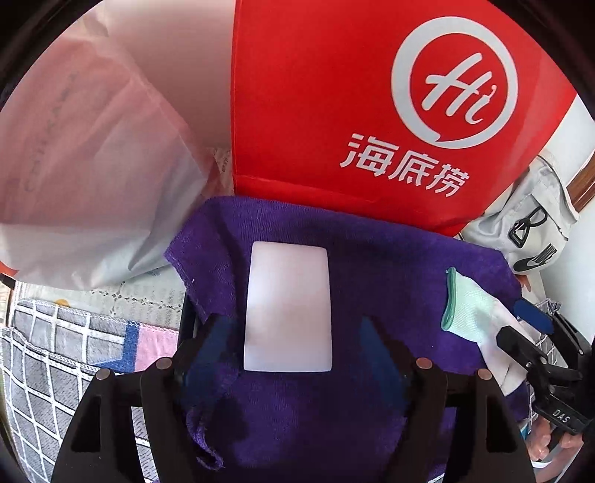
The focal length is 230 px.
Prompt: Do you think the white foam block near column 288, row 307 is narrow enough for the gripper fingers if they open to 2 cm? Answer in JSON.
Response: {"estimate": false}

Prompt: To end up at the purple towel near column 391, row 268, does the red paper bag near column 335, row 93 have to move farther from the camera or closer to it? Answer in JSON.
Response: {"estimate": "farther"}

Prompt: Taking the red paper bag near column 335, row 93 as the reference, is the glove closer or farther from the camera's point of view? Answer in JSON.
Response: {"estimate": "farther"}

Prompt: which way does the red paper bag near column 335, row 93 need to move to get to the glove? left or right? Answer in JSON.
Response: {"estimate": "right"}

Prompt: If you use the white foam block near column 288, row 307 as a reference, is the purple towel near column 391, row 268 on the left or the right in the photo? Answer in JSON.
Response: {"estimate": "right"}

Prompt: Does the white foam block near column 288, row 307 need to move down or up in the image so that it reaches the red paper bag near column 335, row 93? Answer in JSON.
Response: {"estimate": "up"}

